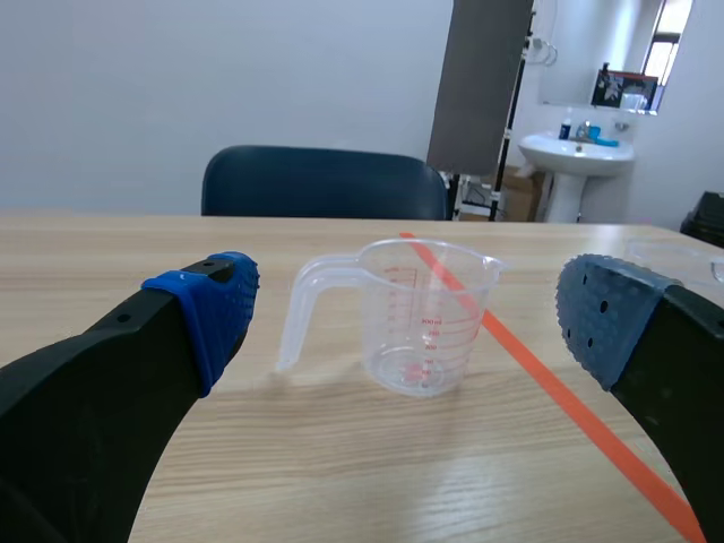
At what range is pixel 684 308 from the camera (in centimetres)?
8.0

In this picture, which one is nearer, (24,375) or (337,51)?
(24,375)

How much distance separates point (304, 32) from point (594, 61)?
6.232 ft

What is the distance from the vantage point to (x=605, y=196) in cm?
257.6

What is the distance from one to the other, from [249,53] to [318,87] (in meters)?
0.25

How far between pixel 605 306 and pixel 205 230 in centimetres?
55.1

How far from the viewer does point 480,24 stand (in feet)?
4.00

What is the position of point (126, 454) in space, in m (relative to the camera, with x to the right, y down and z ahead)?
(-0.043, 0.031, 0.079)

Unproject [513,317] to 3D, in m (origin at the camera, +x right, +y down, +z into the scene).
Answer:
(0.143, 0.037, 0.431)

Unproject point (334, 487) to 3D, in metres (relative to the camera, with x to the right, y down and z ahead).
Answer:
(-0.016, 0.108, 0.230)

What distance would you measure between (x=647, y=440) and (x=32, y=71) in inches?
68.51

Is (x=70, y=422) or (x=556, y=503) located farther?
(x=556, y=503)

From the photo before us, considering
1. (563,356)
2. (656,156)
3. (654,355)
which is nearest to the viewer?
(654,355)

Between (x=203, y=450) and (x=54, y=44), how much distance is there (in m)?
1.57

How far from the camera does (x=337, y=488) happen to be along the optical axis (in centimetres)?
22.9

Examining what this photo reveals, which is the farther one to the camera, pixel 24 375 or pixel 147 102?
pixel 147 102

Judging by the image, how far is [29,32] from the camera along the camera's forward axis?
128.3 centimetres

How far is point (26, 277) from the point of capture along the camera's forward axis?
0.41m

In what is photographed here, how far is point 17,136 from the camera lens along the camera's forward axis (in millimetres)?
1377

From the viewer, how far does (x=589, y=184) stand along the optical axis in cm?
258.8

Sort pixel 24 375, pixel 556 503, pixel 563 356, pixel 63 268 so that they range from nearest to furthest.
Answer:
pixel 24 375
pixel 556 503
pixel 563 356
pixel 63 268

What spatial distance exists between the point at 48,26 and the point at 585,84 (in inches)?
102.26

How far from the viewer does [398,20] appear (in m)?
1.55
